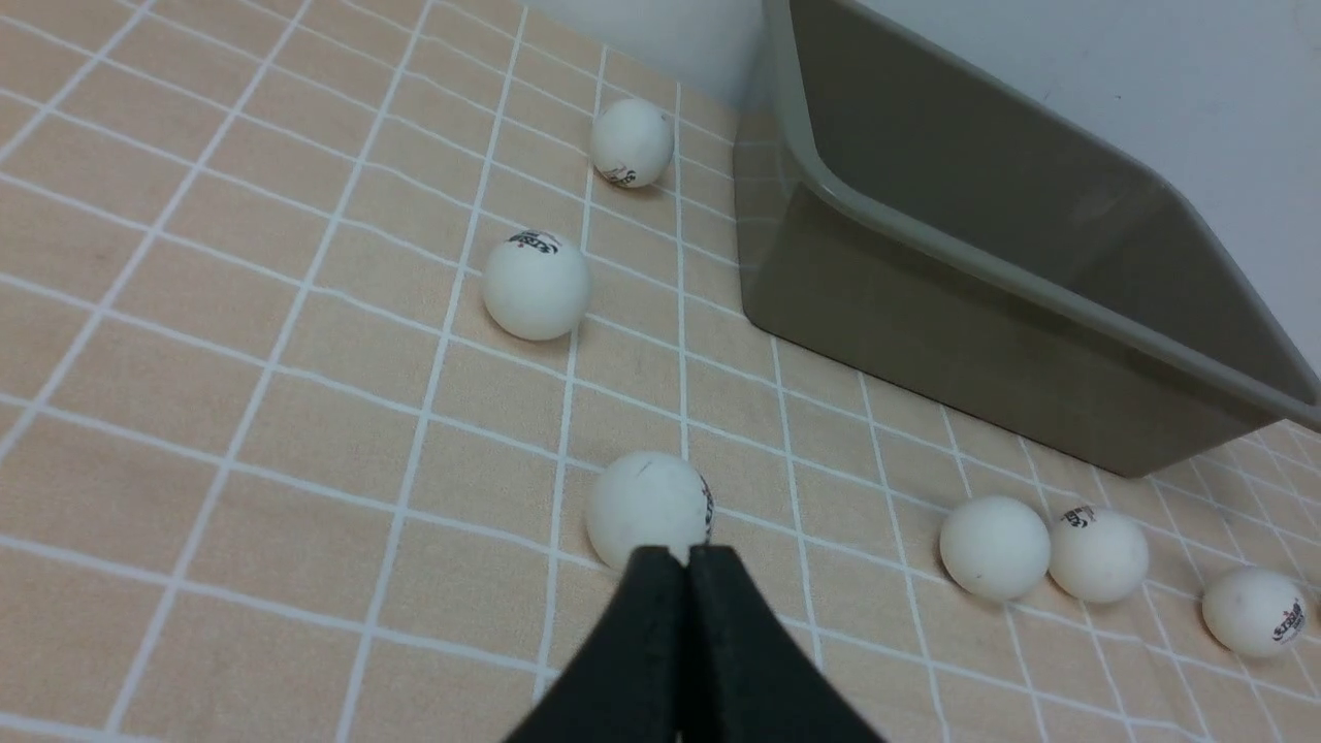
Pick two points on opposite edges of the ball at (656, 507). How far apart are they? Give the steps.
Actual size ~ 3.9 cm
Edge pixels: (585, 515), (712, 502)
Apparent size = sqrt((712 - 585)**2 + (515 - 502)**2) = 128 px
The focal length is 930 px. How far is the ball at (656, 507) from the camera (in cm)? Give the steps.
Distance = focal length * actual size / apparent size = 930 * 3.9 / 128 = 28.3 cm
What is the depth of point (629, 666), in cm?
8.6
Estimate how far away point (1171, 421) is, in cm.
44.2
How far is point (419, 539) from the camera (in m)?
0.267
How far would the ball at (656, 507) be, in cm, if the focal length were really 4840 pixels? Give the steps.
Distance = focal length * actual size / apparent size = 4840 * 3.9 / 128 = 147.5 cm
